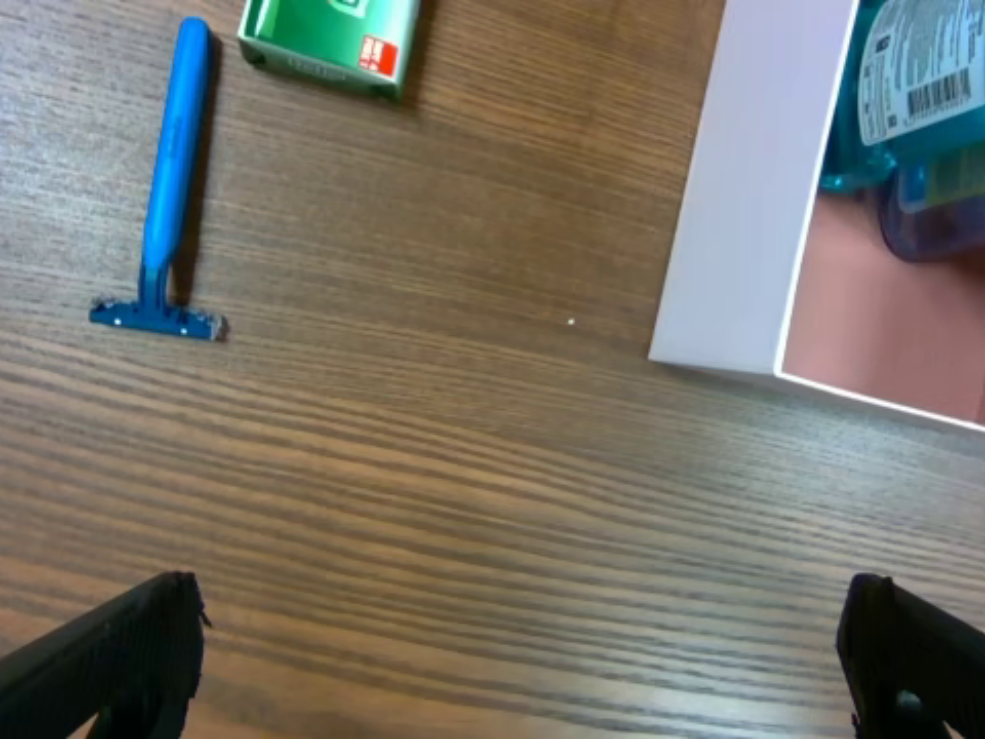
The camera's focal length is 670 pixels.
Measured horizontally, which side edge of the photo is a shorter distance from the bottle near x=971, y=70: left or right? right
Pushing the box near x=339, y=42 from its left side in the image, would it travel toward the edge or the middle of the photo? the middle
